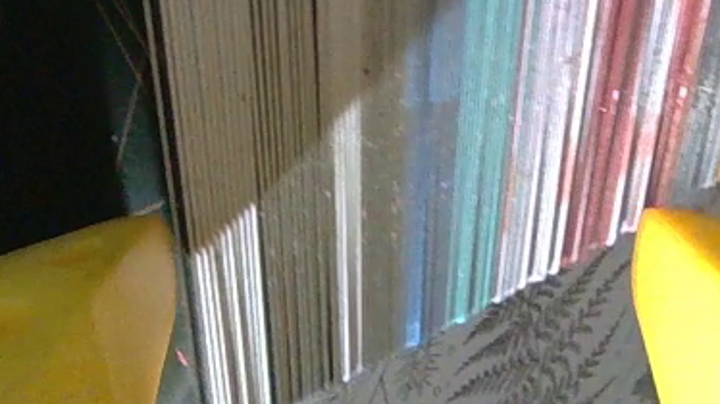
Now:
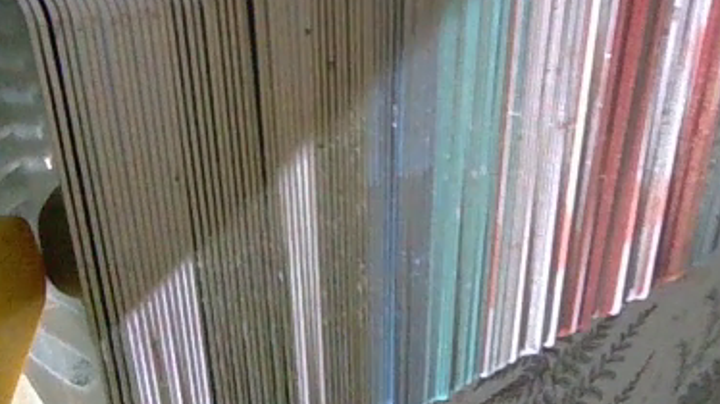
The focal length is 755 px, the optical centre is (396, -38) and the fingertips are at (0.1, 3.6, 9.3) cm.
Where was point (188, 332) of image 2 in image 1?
[247, 246]
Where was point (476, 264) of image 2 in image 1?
[493, 190]
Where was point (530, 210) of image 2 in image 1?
[540, 140]
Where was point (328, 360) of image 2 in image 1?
[365, 278]
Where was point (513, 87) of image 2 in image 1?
[529, 22]
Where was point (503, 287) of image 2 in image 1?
[515, 214]
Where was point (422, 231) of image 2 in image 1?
[449, 156]
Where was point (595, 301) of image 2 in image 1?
[593, 231]
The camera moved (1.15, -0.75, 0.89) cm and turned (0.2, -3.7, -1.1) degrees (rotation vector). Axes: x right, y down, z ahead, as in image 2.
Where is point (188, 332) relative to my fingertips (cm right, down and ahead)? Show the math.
In image 1: (247, 246)
Lens distortion: small
Without the rotation = (247, 246) rotated by (-0.2, 3.7, 1.1) degrees = (292, 244)
Disparity in x = 292 - 188 = 104 px
Pixels from centre = 292 - 396 = -104 px
Depth = (focal length * move right - pixels from centre * move ahead) / disparity = (755 * 1.15 - (-104) * 0.89) / 104 = (868.25 - (-92.56)) / 104 = 960.81 / 104 = 9.2 cm
Right of the camera = (x - centre x) * depth / focal length = (188 - 396) * 9.2 / 755 = -2.5 cm
Down from the camera = (y - centre y) * depth / focal length = (332 - (-38)) * 9.2 / 755 = 4.5 cm
From the fingertips = (right, down, depth) - fingertips = (-2.5, 4.5, 9.2) - (0.1, 3.6, 9.3) = (-2.6, 0.9, -0.1) cm
Between the fingers? maybe
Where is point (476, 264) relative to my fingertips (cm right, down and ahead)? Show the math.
In image 1: (493, 190)
Lens distortion: small
Without the rotation = (493, 190) rotated by (-0.2, 3.7, 1.1) degrees = (539, 198)
Disparity in y = 198 - 264 = -66 px
Pixels from centre = 198 - (-38) = 236 px
Depth = (focal length * move down - pixels from centre * move ahead) / disparity = (755 * (-0.75) - 236 * 0.89) / (-66) = (-566.25 - 210.04) / (-66) = -776.29 / (-66) = 11.8 cm
Right of the camera = (x - centre x) * depth / focal length = (476 - 396) * 11.8 / 755 = 1.3 cm
Down from the camera = (y - centre y) * depth / focal length = (264 - (-38)) * 11.8 / 755 = 4.7 cm
From the fingertips = (right, down, depth) - fingertips = (1.3, 4.7, 11.8) - (0.1, 3.6, 9.3) = (1.2, 1.1, 2.5) cm
Between the fingers? no
